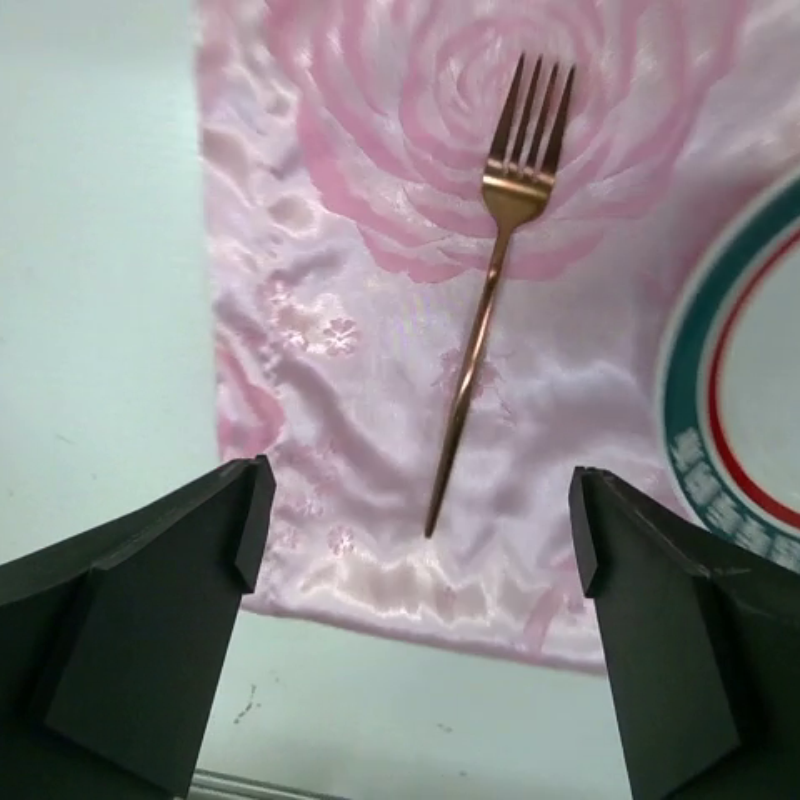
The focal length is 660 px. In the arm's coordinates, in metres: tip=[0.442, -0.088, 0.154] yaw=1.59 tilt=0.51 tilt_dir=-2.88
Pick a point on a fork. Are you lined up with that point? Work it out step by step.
Fork: pixel (485, 319)
Where the gripper would land: (473, 322)
Error right in the image ≈ 0.005 m
Error up in the image ≈ 0.002 m
Image right, in the arm's axes = (cos(yaw), sin(yaw)) = (cos(1.59), sin(1.59)) = (-0.019, 1.000)
Image up, in the arm's axes = (-sin(yaw), cos(yaw)) = (-1.000, -0.019)
Move = error right × image right + error up × image up = 0.005 × (-0.019, 1.000) + 0.002 × (-1.000, -0.019) = (-0.002, 0.005) m
Target = tip + move = (0.442, -0.088) + (-0.002, 0.005) = (0.440, -0.083) m
Distance to move = √((-0.002)² + 0.005²) = 0.005 m
Lined up (within 0.02 m)? 0.005 < 0.02, so yes
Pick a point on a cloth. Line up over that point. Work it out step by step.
Cloth: pixel (329, 250)
Where the gripper would land: (473, 322)
Error right in the image ≈ -0.059 m
Error up in the image ≈ 0.028 m
Image right, in the arm's axes = (cos(yaw), sin(yaw)) = (cos(1.59), sin(1.59)) = (-0.019, 1.000)
Image up, in the arm's axes = (-sin(yaw), cos(yaw)) = (-1.000, -0.019)
Move = error right × image right + error up × image up = -0.059 × (-0.019, 1.000) + 0.028 × (-1.000, -0.019) = (-0.027, -0.060) m
Target = tip + move = (0.442, -0.088) + (-0.027, -0.060) = (0.415, -0.148) m
Distance to move = √((-0.027)² + (-0.060)²) = 0.066 m
Lined up before moving (within 0.02 m)? 0.066 ≥ 0.02, so no
